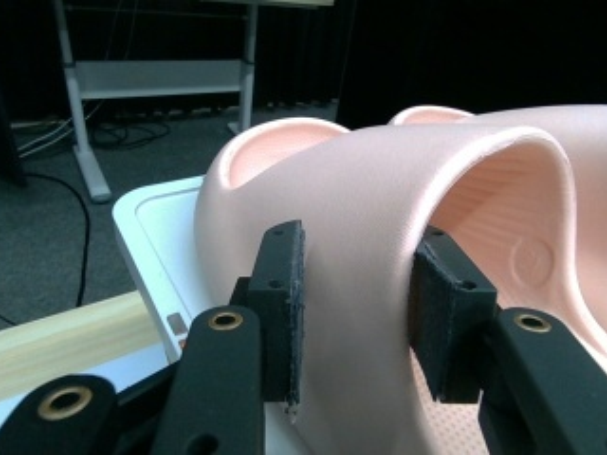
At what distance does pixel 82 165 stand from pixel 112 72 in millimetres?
394

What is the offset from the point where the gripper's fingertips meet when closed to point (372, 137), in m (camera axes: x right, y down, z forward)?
(0.007, -0.034, 0.008)

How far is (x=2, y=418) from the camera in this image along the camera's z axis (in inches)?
10.82

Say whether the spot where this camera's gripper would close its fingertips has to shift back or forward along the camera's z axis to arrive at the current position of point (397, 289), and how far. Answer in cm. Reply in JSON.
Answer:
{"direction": "back", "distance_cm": 2.8}

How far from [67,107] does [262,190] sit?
2.120 meters

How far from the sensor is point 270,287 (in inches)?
2.88

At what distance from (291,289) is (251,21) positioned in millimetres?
1902

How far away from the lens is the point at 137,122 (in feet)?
6.922

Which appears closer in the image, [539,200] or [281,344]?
[281,344]

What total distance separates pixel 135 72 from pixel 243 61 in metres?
0.472

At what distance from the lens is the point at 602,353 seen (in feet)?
0.496

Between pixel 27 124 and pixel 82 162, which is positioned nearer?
pixel 82 162

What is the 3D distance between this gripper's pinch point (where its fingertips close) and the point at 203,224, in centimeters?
7.5

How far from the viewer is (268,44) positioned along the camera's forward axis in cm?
220.3

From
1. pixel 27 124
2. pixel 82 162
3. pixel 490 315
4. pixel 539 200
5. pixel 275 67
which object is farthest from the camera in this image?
pixel 275 67

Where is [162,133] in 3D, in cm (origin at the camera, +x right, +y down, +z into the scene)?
(-69.6, -46.4, 205.5)

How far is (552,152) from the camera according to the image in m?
0.128

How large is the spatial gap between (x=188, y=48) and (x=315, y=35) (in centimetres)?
77.7

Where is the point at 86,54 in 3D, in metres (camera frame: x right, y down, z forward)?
(-0.889, -0.712, 1.707)

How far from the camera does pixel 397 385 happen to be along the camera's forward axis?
0.277ft

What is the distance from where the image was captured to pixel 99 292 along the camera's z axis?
1.245 m

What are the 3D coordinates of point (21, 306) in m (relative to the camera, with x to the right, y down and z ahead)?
(-0.789, 0.221, 1.173)

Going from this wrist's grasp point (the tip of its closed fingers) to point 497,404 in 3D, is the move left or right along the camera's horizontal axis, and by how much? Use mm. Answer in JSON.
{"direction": "right", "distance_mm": 19}

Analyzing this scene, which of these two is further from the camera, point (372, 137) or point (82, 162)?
point (82, 162)

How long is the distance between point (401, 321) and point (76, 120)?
187.7 centimetres

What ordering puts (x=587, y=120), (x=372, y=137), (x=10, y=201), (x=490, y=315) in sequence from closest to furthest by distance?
(x=490, y=315)
(x=372, y=137)
(x=587, y=120)
(x=10, y=201)

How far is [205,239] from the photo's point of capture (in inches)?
6.36
